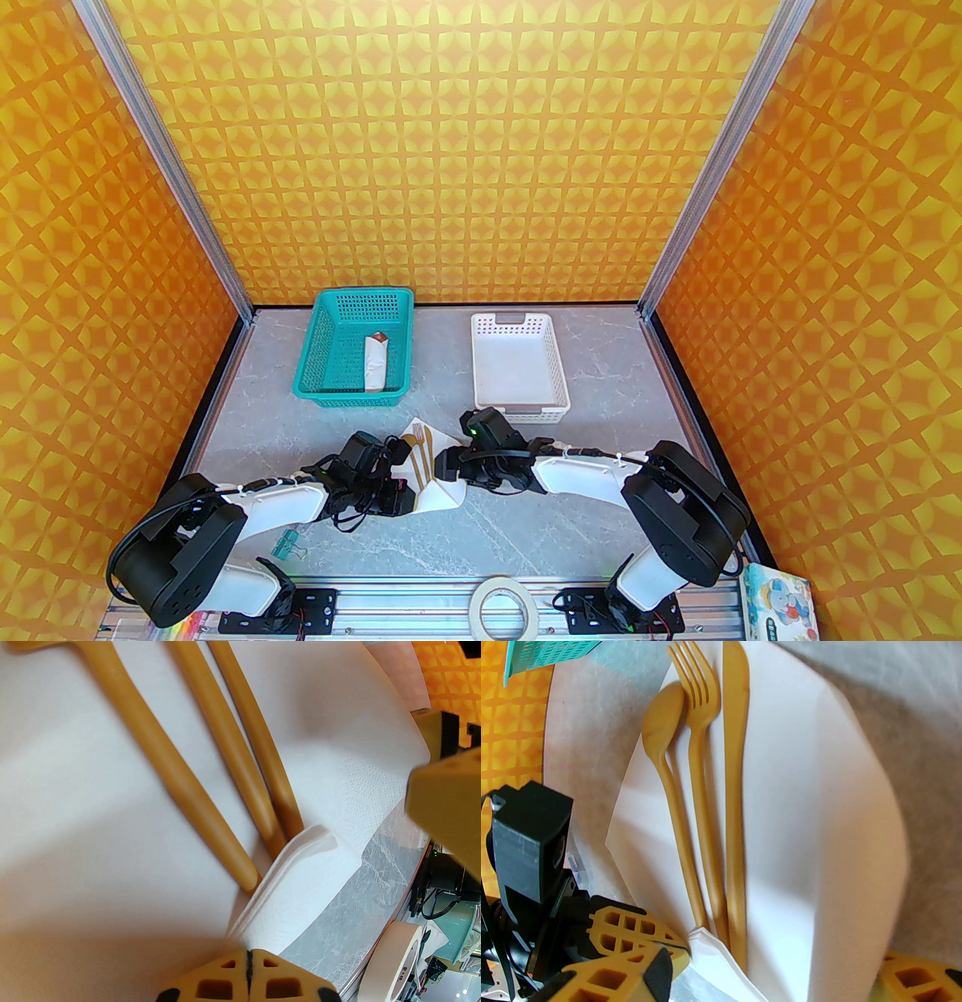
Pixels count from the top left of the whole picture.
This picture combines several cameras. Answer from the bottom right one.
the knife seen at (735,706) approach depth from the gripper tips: 6.8 centimeters
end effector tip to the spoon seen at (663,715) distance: 12.0 centimeters
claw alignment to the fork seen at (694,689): left: 3.1 centimeters; up: 7.9 centimeters
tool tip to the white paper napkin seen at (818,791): 6.1 centimeters
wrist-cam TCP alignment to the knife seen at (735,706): left: 1.0 centimeters; up: 7.1 centimeters
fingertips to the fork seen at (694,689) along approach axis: 8.4 centimeters
